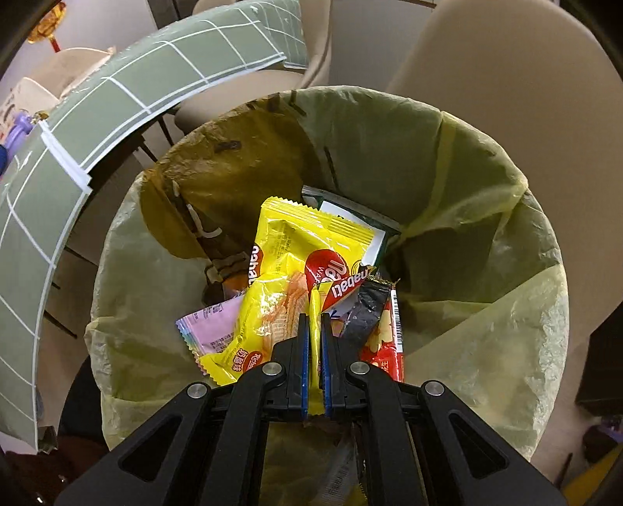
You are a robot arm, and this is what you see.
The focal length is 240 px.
1. Judging from the image, how far is the red wrapper at pixel x=384, y=343 from the yellow wafer wrapper at pixel x=304, y=265?
A: 11.2 centimetres B: 44.3 centimetres C: 22.2 centimetres D: 5.6 centimetres
D
2. Judging from the image, how far is the spot at pixel x=362, y=146 from the pink wrapper at pixel x=212, y=327?
A: 8.1 centimetres B: 13.6 centimetres
B
3. Judging from the image, how far is the yellow-green liner at pixel x=486, y=194 from the spot at pixel x=451, y=283?
A: 1.3 centimetres B: 0.6 centimetres C: 3.0 centimetres D: 6.5 centimetres
D
4. Judging from the image, how far is the spot at pixel x=385, y=113 from the spot at pixel x=449, y=300?
A: 26.2 centimetres B: 12.6 centimetres
B
